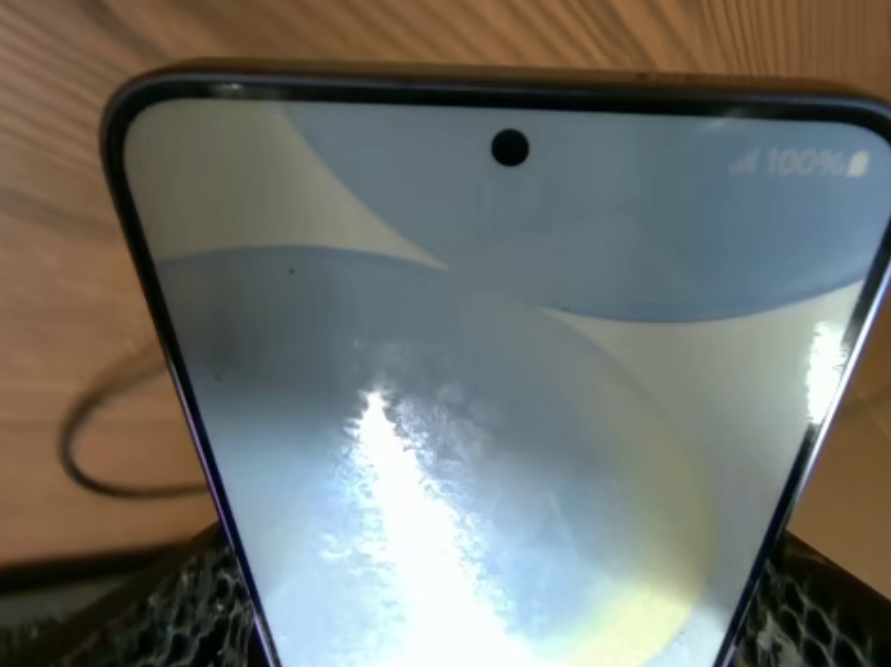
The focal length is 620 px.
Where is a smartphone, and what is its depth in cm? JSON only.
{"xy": [515, 282], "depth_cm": 6.3}
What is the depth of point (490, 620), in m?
0.089
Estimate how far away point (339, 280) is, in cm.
6.4
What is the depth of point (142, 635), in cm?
6.5
